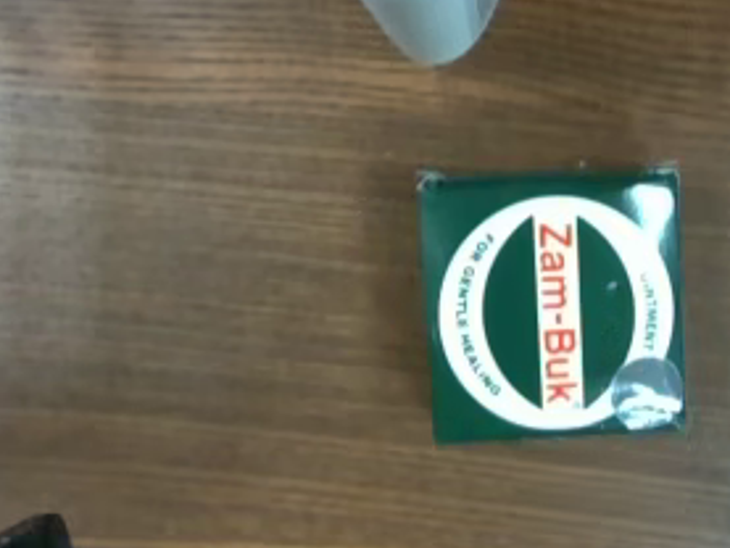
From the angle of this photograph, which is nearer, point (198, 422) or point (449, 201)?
point (449, 201)

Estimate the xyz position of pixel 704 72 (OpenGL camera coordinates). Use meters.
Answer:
(0.089, 0.053, -0.212)

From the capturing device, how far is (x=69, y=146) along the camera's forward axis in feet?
0.775

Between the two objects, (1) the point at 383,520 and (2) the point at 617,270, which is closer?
(2) the point at 617,270

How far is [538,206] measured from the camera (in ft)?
0.633

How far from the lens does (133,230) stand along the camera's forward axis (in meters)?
0.236

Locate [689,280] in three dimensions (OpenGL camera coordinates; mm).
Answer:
(86, -2, -218)

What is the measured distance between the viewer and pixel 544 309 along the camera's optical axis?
0.645 ft

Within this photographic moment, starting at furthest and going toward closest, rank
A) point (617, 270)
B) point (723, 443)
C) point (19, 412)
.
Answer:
point (19, 412) → point (723, 443) → point (617, 270)

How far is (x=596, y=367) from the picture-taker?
198 mm

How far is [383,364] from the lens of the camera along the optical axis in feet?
0.758

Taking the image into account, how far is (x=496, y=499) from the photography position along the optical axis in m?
0.231

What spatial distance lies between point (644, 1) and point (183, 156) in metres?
0.127

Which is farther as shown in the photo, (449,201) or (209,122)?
(209,122)

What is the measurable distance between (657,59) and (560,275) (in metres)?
0.067

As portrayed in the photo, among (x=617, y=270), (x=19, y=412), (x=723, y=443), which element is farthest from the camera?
(x=19, y=412)

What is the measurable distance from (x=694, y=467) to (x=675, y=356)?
4.5 cm

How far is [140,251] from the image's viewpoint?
0.776 feet

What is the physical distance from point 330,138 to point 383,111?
0.015 meters

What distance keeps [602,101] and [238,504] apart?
14.5 cm

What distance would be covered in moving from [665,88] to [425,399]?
104mm

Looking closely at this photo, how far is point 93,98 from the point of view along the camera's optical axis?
23.4 centimetres

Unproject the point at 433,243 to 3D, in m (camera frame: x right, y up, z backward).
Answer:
(0.016, 0.007, -0.199)
